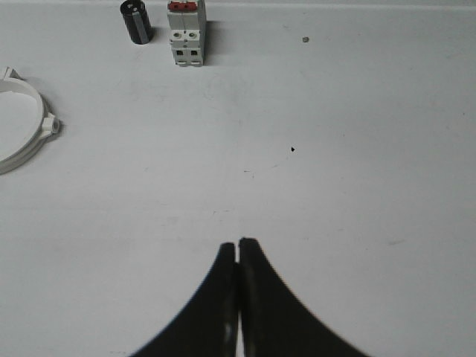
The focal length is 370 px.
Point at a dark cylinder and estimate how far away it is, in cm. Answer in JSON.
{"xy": [136, 13], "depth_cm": 44.1}
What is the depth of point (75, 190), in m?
0.39
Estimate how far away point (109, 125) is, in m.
0.42
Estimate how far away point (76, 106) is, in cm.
43.6
